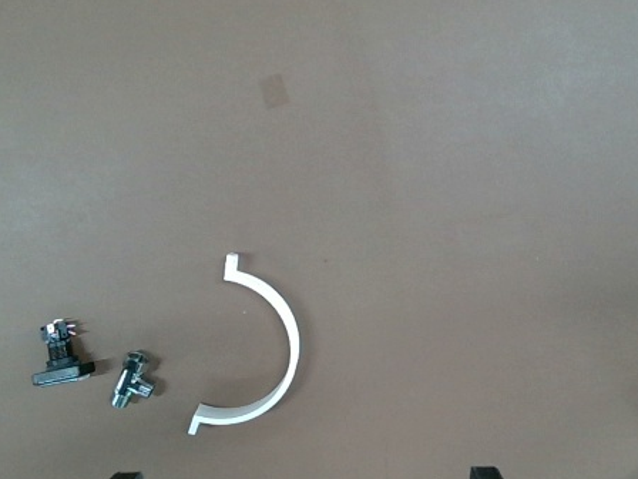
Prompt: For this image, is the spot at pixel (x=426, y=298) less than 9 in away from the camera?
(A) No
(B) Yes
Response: A

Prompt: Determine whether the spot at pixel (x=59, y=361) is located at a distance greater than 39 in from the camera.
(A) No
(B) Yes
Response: A

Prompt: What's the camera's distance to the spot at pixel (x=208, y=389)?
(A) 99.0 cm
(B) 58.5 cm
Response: B

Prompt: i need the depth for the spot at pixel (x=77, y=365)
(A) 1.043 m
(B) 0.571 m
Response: B

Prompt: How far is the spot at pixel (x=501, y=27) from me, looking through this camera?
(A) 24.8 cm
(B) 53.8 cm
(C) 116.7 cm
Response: B

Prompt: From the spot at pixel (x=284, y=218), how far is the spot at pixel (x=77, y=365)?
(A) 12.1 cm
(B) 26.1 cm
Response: B

